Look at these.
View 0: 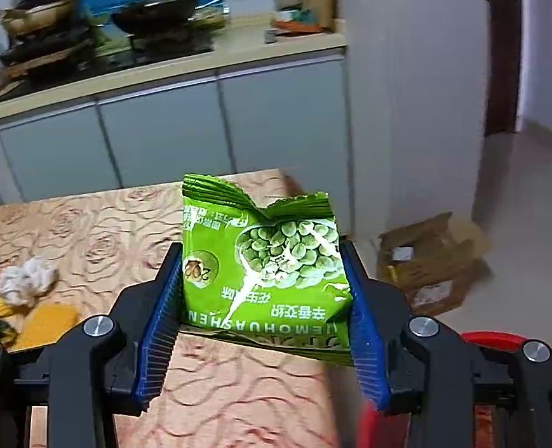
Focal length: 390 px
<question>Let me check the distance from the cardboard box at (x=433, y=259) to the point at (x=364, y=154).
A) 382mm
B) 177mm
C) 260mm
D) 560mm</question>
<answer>A</answer>
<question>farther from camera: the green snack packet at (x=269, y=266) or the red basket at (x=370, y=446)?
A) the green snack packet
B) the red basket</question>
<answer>B</answer>
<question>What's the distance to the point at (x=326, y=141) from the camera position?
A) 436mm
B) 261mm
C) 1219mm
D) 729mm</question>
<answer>C</answer>
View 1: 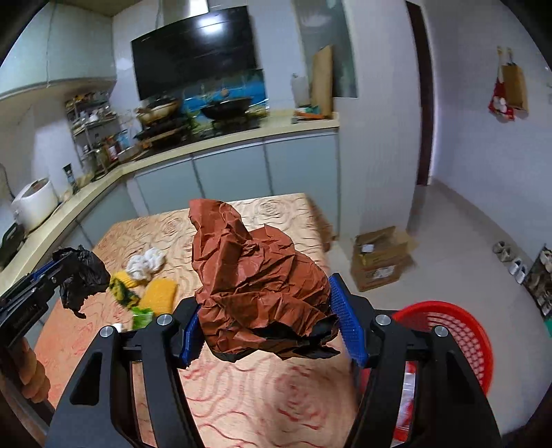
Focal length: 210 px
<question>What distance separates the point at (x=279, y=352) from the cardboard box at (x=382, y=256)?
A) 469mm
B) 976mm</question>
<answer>B</answer>
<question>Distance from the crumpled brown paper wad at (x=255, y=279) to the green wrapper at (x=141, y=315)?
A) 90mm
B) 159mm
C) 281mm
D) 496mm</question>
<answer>C</answer>
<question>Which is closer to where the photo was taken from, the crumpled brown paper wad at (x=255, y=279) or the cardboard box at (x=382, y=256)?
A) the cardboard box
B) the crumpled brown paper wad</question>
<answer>B</answer>
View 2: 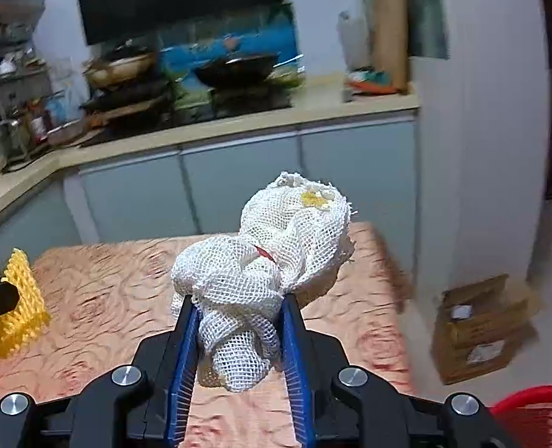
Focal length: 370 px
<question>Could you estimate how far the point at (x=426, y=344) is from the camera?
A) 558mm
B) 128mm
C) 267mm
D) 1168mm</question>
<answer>D</answer>
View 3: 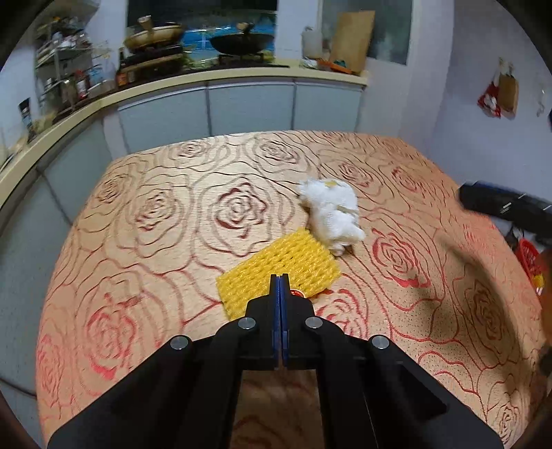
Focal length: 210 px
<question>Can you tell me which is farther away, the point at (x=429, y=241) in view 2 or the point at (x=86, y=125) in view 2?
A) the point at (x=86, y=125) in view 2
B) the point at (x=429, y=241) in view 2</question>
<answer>A</answer>
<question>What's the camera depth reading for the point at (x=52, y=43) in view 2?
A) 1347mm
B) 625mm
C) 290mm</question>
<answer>A</answer>
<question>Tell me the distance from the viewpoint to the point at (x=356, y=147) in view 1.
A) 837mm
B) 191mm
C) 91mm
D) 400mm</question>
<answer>A</answer>
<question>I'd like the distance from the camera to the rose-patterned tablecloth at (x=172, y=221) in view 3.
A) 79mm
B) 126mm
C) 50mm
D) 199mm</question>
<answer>D</answer>
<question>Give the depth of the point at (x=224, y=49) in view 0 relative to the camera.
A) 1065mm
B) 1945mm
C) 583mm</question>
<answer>A</answer>
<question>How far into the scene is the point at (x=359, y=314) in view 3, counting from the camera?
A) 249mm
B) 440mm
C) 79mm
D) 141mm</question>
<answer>D</answer>
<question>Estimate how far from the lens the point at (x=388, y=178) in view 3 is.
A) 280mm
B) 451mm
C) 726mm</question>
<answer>A</answer>
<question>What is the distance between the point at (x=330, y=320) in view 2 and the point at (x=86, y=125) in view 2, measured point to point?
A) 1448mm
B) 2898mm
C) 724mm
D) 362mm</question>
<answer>A</answer>
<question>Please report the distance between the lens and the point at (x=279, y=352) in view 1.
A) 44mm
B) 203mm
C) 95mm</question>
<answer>C</answer>
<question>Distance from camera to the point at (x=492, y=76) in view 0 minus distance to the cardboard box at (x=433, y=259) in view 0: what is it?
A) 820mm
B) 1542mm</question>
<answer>A</answer>
